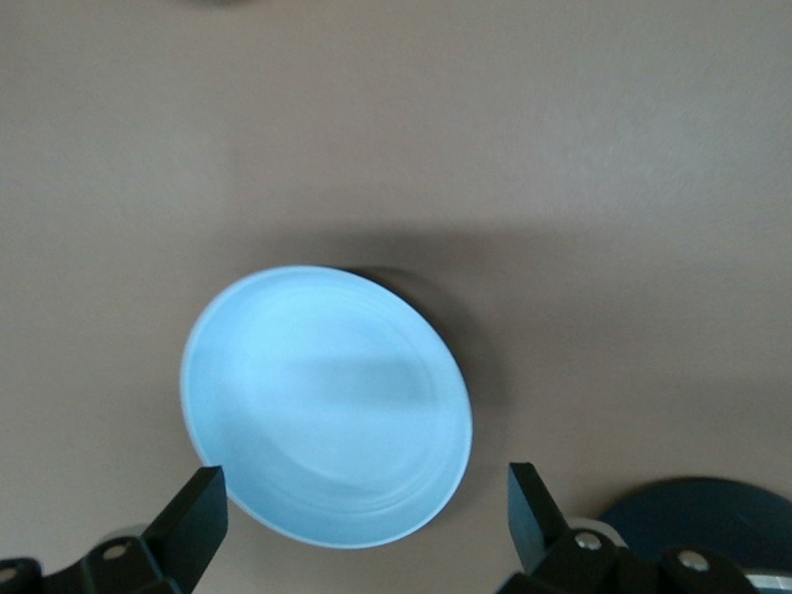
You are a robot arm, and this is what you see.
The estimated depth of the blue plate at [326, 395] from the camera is 32.9 cm.
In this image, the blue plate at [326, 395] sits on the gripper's left.
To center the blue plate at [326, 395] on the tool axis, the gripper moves 3.8 cm to the left and 2.6 cm down.
